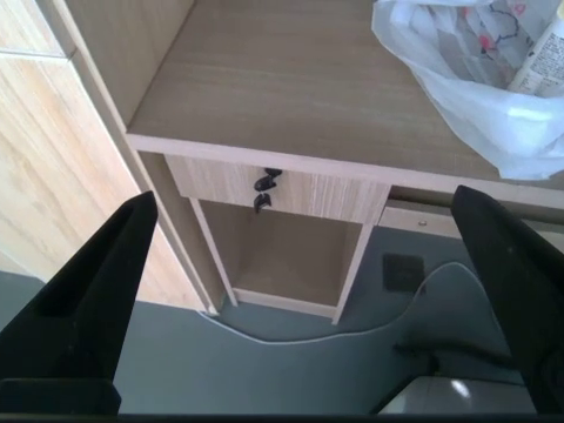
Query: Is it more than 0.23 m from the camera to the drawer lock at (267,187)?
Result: yep
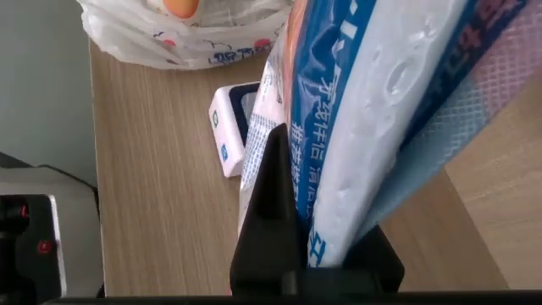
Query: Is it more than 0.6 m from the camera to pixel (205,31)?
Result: nope
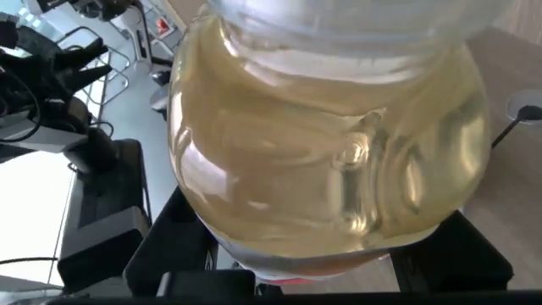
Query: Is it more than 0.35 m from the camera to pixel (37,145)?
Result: yep
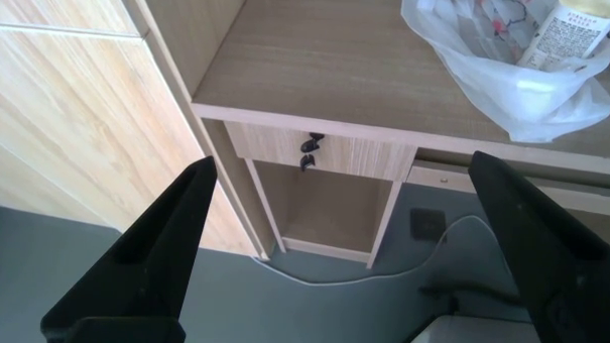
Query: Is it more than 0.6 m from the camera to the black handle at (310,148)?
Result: nope
